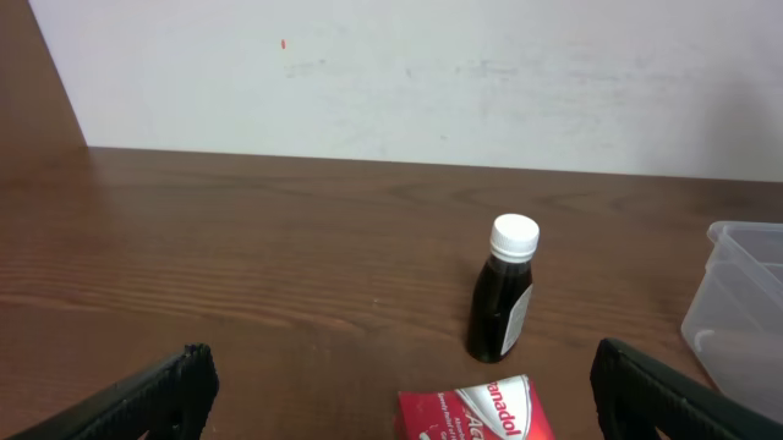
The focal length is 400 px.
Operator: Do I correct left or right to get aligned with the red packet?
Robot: Right.
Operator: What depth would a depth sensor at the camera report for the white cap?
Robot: ~25.6 cm.
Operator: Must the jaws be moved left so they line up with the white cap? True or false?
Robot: False.
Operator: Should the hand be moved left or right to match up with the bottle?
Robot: Right.
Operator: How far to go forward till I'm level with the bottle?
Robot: ~15.1 cm.
